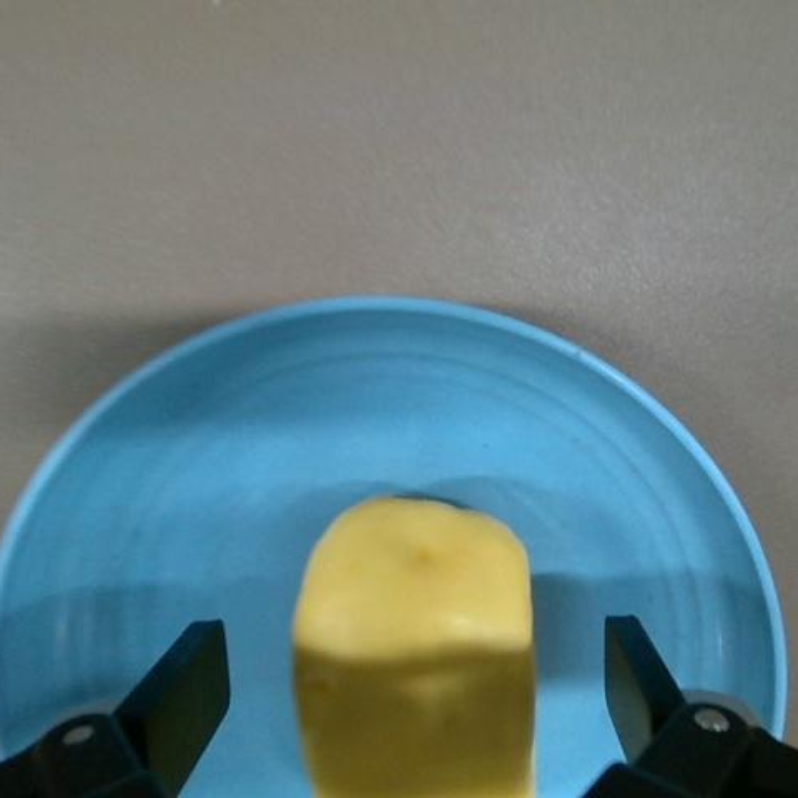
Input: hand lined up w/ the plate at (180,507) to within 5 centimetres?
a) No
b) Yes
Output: a) No
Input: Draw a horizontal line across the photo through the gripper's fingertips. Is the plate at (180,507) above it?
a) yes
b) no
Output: a) yes
